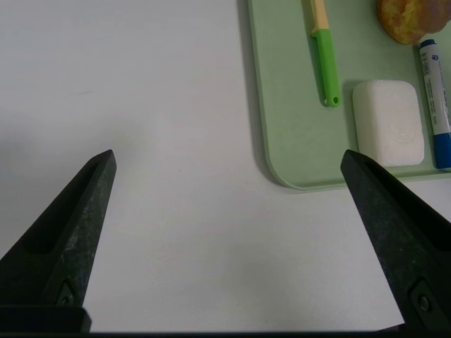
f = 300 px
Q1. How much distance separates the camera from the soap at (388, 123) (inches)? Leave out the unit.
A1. 11.3

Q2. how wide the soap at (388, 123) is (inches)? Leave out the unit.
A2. 2.6

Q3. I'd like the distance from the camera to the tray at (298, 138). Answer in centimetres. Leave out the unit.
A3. 28.8

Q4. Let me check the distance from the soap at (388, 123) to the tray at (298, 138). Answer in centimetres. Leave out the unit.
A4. 8.8

